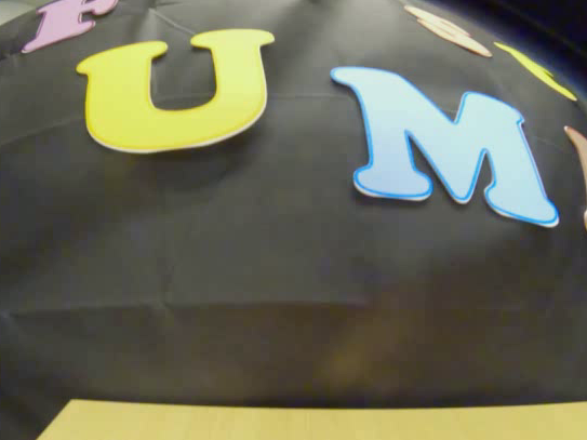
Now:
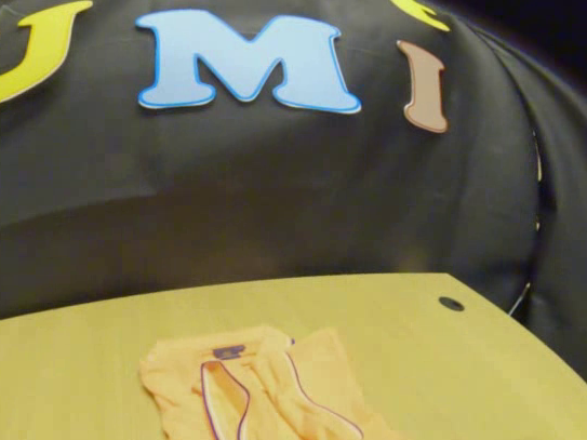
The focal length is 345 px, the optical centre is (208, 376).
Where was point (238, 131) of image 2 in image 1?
[453, 240]
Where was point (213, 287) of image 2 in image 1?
[400, 408]
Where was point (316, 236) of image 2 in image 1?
[502, 363]
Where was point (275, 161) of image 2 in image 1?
[480, 279]
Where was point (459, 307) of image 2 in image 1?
out of view
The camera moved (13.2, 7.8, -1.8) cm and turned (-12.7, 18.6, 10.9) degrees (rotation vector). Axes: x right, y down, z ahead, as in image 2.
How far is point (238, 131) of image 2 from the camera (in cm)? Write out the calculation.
In image 1: (453, 240)
Lens distortion: too large to triangulate
Depth: about 44.7 cm
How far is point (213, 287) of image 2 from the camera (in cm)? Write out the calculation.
In image 1: (400, 408)
Lens distortion: too large to triangulate
Depth: about 63.1 cm
